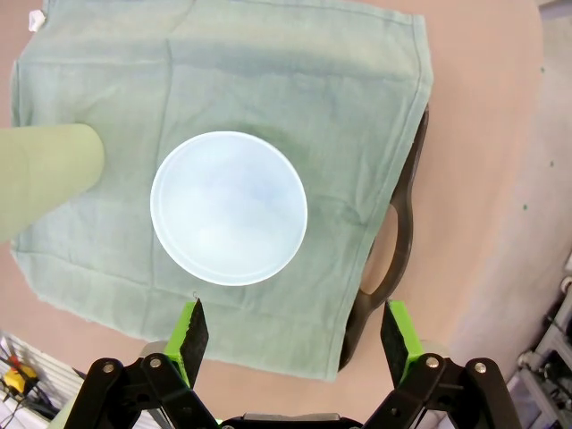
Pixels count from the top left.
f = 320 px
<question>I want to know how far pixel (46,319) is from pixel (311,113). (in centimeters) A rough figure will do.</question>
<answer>44</answer>
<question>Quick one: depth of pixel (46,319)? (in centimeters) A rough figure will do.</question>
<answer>35</answer>
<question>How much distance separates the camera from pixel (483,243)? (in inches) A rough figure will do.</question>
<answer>11</answer>
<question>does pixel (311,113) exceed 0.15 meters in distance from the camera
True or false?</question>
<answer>True.</answer>
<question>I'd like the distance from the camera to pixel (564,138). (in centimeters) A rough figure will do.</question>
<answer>102</answer>
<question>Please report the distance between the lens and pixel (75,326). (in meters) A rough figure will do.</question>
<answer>0.35</answer>
